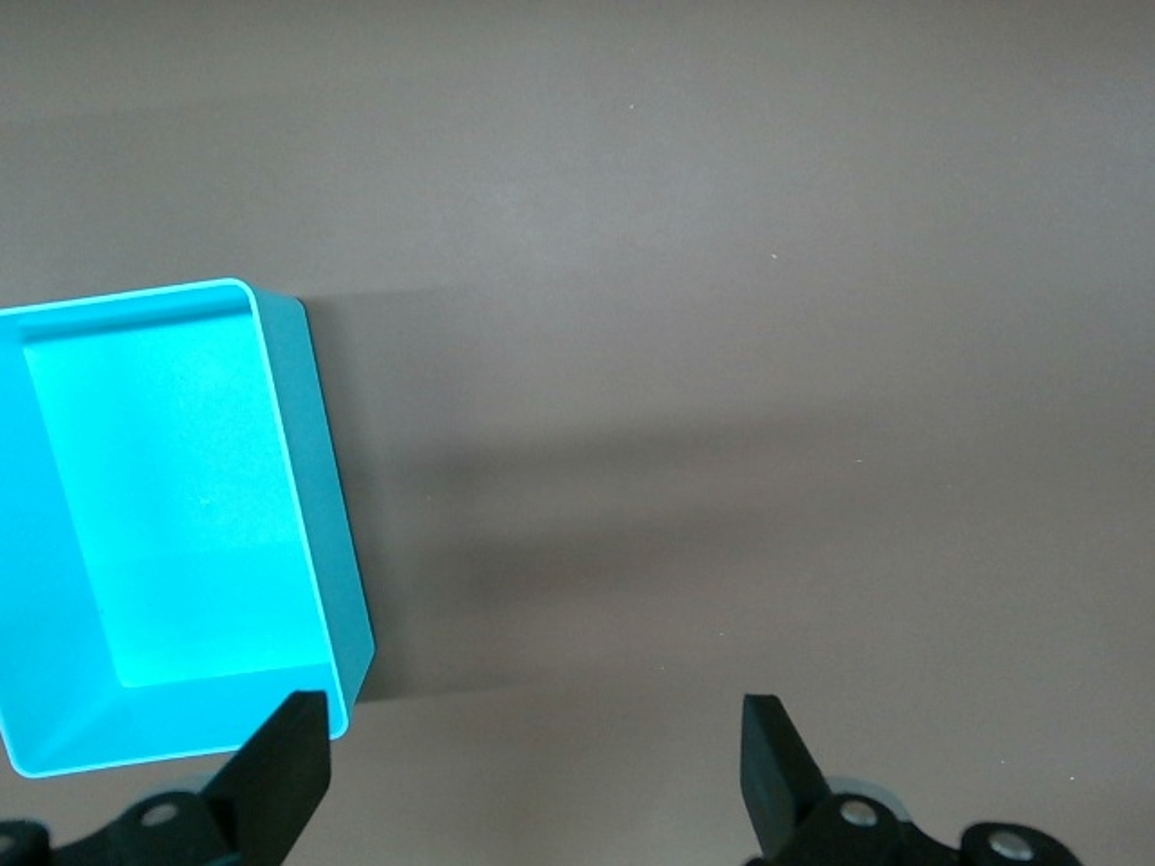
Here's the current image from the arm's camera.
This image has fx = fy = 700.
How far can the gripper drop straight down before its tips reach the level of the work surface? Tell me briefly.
The fingertips are 39 cm off the work surface.
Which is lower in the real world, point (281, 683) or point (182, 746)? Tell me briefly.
Of point (281, 683) and point (182, 746), point (281, 683) is lower.
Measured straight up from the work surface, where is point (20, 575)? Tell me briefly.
Relative to the work surface, the height of point (20, 575) is 6 cm.
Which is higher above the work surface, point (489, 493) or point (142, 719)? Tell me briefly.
The one that's higher is point (142, 719).
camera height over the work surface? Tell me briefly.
The camera is 54 cm above the work surface.
